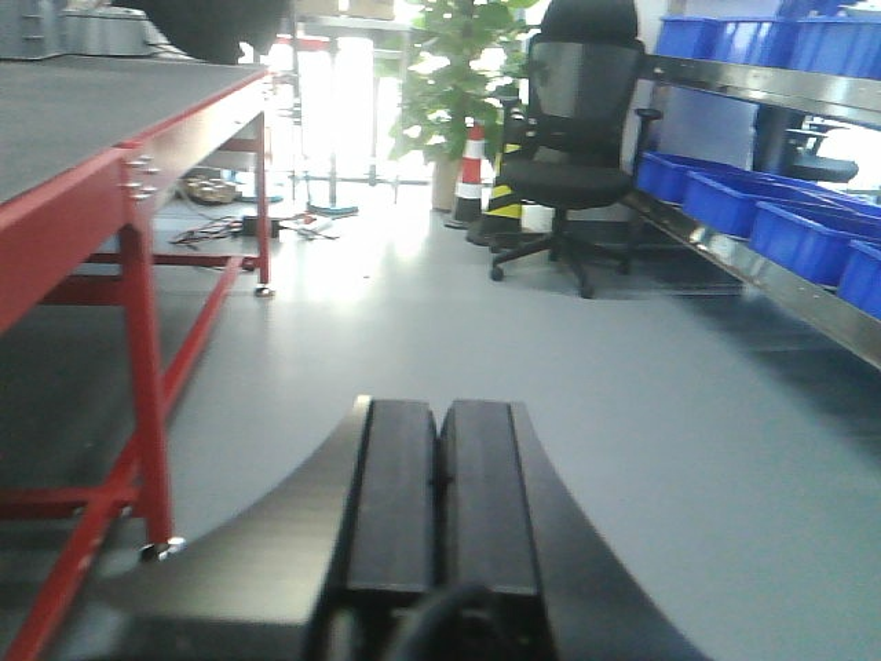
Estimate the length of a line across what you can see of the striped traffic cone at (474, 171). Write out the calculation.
Actual size ≈ 48.3 cm
Opposite edges: (460, 228), (484, 134)
Apparent size = √((484 − 460)² + (228 − 134)²) = 97 px
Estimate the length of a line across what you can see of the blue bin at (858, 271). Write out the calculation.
Actual size ≈ 16.9 cm
Opposite edges: (858, 241), (858, 307)
Apparent size = 307 − 241 = 66 px
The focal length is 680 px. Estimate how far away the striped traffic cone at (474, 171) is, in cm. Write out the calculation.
Depth = focal length × actual size ÷ apparent size = 680 × 48.3 ÷ 97 = 338.6 cm
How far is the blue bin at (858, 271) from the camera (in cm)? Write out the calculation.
Depth = focal length × actual size ÷ apparent size = 680 × 16.9 ÷ 66 = 174.1 cm
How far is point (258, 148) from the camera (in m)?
2.337
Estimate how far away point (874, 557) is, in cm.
140.5
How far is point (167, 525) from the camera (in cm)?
127.2
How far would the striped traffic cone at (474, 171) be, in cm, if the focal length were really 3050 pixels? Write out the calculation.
Depth = focal length × actual size ÷ apparent size = 3050 × 48.3 ÷ 97 = 1518.7 cm
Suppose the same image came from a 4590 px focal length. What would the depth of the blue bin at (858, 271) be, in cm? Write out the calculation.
Depth = focal length × actual size ÷ apparent size = 4590 × 16.9 ÷ 66 = 1175.3 cm
